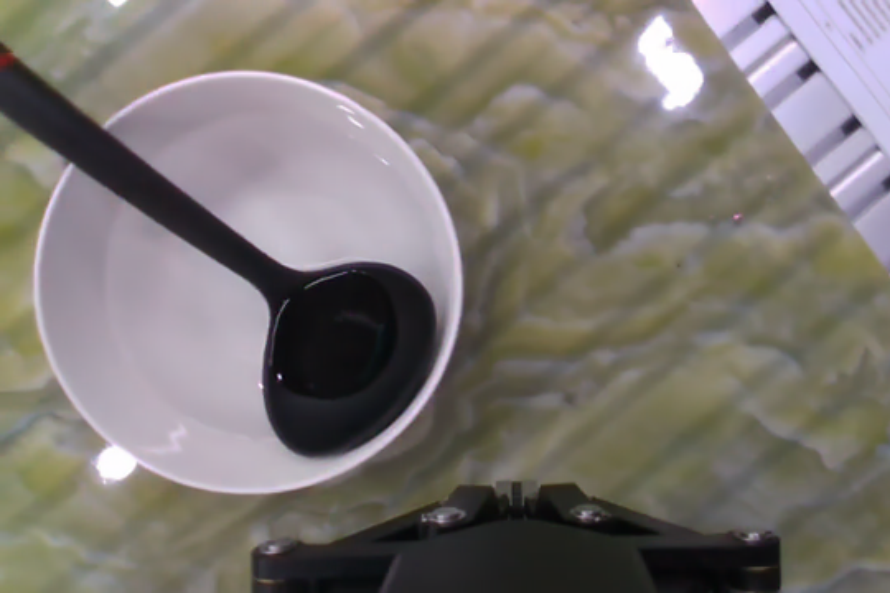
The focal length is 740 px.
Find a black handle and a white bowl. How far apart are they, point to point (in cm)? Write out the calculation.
Black handle: pixel (35, 104), depth ≈ 28.9 cm
White bowl: pixel (266, 142), depth ≈ 36.6 cm
Difference across the image ≈ 6.2 cm
Depth difference = 36.6 − 28.9 = 7.7 cm
Straight-line distance = √(difference across the image² + depth difference²) = √(6.2² + 7.7²) = 9.9 cm
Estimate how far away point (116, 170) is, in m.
0.309
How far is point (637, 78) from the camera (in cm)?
41.1
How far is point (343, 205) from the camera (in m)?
0.384
